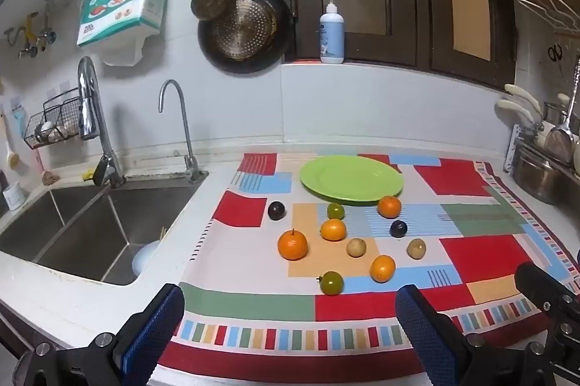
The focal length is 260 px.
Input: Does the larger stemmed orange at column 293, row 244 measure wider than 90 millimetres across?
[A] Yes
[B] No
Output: [B]
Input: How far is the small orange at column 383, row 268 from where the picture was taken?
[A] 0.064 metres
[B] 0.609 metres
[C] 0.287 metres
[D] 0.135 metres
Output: [C]
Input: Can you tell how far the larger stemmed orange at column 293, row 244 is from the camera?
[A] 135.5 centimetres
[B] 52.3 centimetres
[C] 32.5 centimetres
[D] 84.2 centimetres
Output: [C]
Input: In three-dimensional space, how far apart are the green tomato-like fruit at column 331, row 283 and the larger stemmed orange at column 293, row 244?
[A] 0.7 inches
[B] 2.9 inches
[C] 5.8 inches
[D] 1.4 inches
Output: [B]
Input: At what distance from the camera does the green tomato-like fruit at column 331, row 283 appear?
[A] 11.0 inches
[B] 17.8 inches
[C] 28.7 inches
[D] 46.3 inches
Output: [A]
